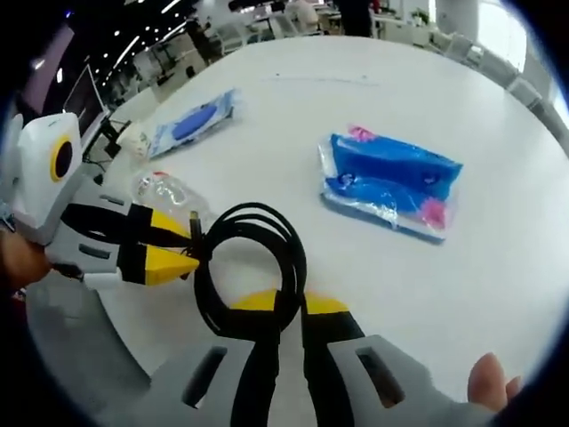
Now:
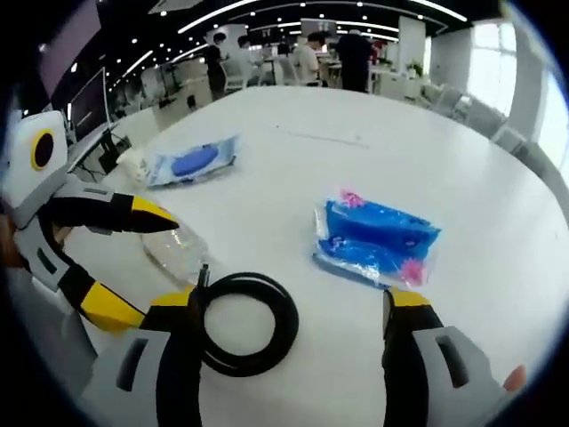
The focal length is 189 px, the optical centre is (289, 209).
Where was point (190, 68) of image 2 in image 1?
[182, 41]
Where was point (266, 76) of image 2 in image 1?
[264, 34]
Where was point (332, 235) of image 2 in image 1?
[341, 172]
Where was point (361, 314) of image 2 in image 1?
[378, 261]
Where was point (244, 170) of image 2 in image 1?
[244, 120]
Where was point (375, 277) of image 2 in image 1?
[392, 218]
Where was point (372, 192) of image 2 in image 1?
[384, 128]
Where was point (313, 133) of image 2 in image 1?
[315, 76]
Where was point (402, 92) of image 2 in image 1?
[409, 40]
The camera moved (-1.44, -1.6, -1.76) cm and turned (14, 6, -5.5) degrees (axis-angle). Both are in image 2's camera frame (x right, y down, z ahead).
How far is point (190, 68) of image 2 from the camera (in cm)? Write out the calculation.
Match in image 1: (182, 41)
Lens distortion: too large to triangulate
Estimated depth ~ 348.7 cm
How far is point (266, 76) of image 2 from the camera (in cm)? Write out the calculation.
Match in image 1: (264, 34)
Lens distortion: too large to triangulate
Estimated depth ~ 281.1 cm
